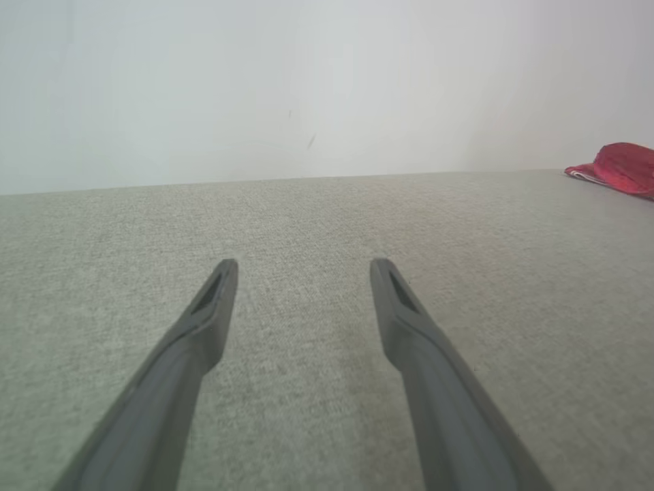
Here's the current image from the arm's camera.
I want to know how far the pale wall near (272, 81) is from the camera.

40.4cm.

Give me the depth of pixel (319, 322).

12.5cm.

Relative to the camera, is pixel (514, 382) nearer than pixel (391, 466)? (Y/N)

N.

Which is farther from the spot the photo was taken from, pixel (224, 76) or pixel (556, 114)?

Pixel (556, 114).

Pixel (402, 440) is how far from the camera?

9.4cm.

Find the distance between pixel (49, 150) and the camera.

33.2cm.

Between pixel (402, 440) and the pale wall near (272, 81), how far is it?

41.3cm.

Give an estimate of the distance between pixel (49, 150) and pixel (391, 466).

43.6cm.

